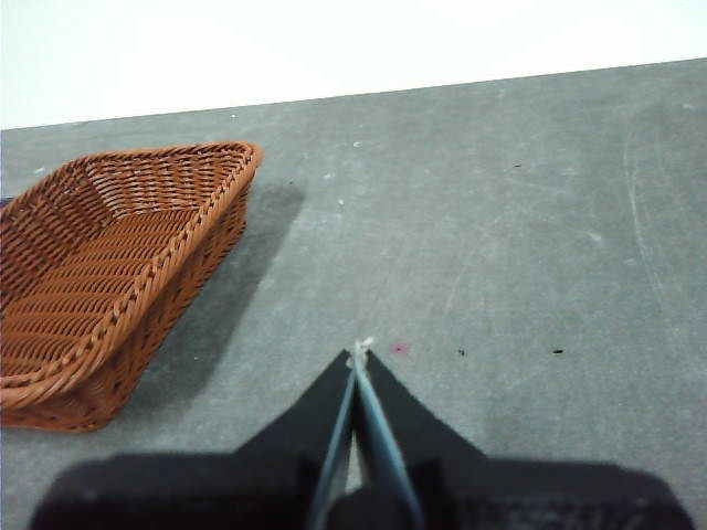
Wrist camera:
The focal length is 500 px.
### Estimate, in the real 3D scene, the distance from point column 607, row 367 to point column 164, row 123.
The distance is about 672 mm.

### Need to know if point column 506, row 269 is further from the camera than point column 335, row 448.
Yes.

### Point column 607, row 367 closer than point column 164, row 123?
Yes.

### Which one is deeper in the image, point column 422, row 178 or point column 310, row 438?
I'd go with point column 422, row 178.

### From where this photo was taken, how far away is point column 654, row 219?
368 mm from the camera.

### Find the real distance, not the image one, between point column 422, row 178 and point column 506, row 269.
Straight line: 161 mm.

